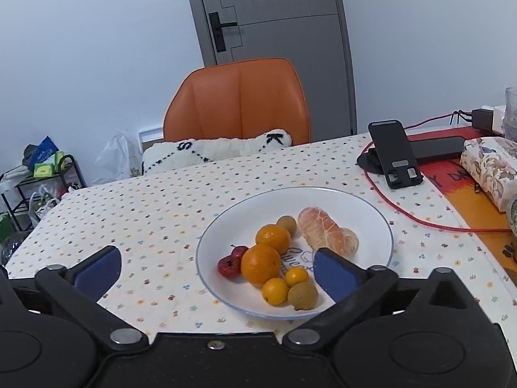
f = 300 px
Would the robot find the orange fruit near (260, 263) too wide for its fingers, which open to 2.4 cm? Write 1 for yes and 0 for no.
1
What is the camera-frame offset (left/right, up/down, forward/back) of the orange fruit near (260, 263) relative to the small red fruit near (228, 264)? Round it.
3 cm to the right, 1 cm up, 2 cm back
